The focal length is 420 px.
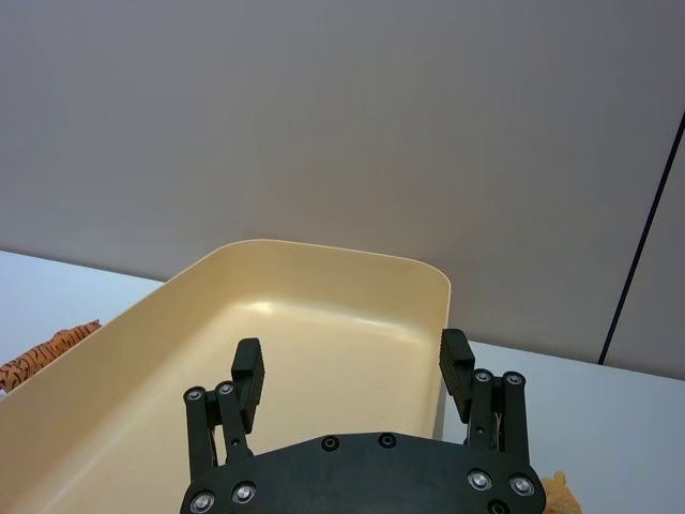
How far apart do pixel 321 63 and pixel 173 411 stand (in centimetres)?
32.7

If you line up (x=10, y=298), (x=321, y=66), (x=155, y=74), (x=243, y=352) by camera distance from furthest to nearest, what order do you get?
1. (x=10, y=298)
2. (x=155, y=74)
3. (x=321, y=66)
4. (x=243, y=352)

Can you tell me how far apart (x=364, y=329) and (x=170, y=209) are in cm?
26.5

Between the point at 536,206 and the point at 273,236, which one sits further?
the point at 273,236

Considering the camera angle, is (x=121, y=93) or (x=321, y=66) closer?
(x=321, y=66)

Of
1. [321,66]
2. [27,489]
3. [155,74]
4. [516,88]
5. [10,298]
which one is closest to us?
[27,489]

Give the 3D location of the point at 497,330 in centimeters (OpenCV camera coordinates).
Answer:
(16.1, 7.8, 44.4)

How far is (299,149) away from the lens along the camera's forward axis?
41.8 centimetres

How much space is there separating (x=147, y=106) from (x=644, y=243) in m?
0.502

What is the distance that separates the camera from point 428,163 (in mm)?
389

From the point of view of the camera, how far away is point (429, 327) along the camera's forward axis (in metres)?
0.424

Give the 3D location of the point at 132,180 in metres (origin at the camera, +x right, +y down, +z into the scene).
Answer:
(-0.249, -0.090, 0.490)

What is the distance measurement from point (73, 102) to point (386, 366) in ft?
1.458

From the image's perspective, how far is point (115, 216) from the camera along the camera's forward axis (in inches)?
20.48

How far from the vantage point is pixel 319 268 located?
45.1 centimetres

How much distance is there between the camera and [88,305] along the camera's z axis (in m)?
0.489

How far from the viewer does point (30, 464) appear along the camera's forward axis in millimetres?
271

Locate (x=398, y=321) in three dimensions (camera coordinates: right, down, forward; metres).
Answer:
(0.056, 0.068, 0.442)

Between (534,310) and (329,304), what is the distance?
21.2cm

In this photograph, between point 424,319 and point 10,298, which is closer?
point 424,319

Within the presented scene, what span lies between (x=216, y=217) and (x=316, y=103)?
17.8 centimetres

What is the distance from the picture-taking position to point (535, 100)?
34.3 cm

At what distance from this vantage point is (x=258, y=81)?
39.9cm
